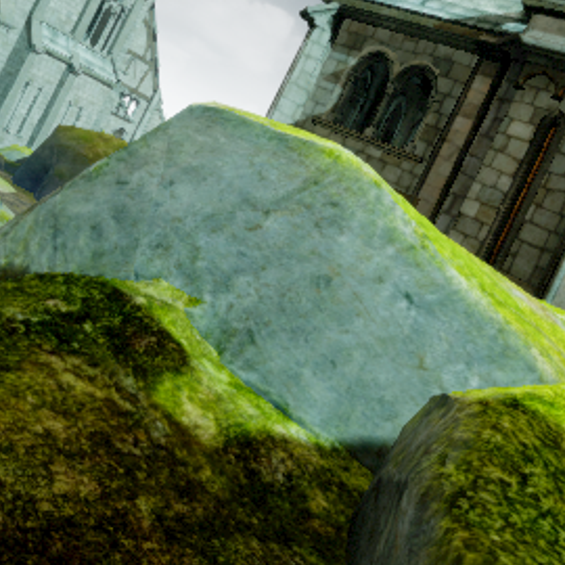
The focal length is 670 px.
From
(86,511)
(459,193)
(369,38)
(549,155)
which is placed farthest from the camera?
(369,38)

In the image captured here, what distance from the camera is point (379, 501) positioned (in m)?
1.40

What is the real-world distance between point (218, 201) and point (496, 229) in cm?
873

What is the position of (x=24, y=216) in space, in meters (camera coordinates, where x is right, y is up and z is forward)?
(-1.07, 0.28, 2.68)

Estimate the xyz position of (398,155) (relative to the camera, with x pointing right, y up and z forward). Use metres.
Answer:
(2.30, 2.59, 13.37)

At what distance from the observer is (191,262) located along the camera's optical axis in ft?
7.86

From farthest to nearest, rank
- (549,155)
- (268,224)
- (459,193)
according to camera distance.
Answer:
(459,193), (549,155), (268,224)

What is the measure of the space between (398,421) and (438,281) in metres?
0.46

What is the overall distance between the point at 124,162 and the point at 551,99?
9.23 meters

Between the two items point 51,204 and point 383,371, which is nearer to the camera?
point 383,371

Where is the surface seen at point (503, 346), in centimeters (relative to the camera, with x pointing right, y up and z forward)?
(69, -17, 229)

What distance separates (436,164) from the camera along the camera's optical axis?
42.2ft

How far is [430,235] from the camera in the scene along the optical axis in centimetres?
254

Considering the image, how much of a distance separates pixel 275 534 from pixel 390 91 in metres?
13.1

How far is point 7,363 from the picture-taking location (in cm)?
147

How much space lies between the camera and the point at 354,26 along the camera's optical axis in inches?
555

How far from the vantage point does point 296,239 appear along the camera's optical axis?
2.36 m

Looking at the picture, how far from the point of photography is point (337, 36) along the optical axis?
14246 millimetres

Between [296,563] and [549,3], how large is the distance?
10.6 metres

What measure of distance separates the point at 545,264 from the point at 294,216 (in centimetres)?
856

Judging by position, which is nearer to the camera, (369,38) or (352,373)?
(352,373)

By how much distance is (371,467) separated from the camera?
85.8 inches

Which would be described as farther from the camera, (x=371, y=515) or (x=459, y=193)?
(x=459, y=193)
